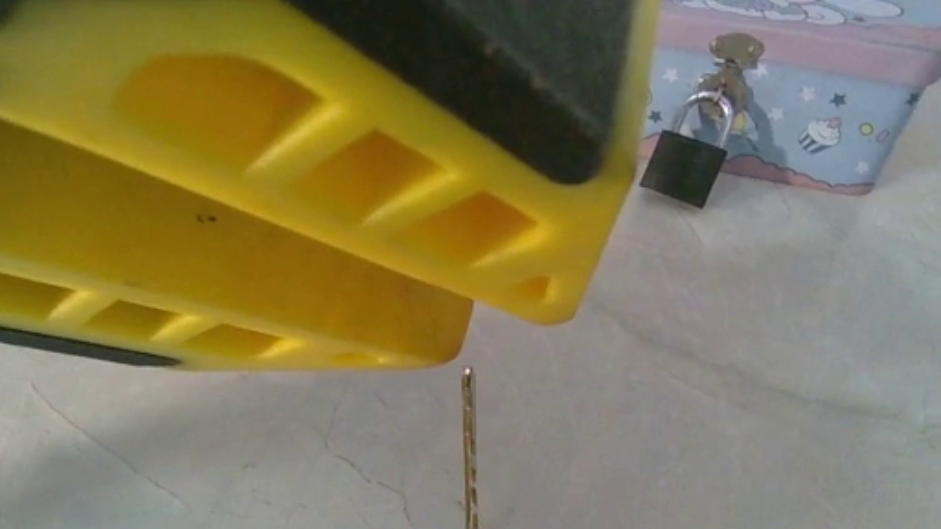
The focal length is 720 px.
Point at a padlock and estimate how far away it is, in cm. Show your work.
Location: (682, 168)
Edge pixels: (671, 197), (716, 92)
Span in the image = √((716 - 671)² + (197 - 92)²) = 114 px
Physical span ≈ 5.0 cm
Distance from the camera = focal length · physical span / span in the image = 720 · 5.0 / 114 = 31.6 cm
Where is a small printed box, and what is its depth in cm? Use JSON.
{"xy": [842, 2], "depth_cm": 31.9}
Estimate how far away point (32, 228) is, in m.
0.06
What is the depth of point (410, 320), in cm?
8.6
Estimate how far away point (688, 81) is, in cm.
33.2
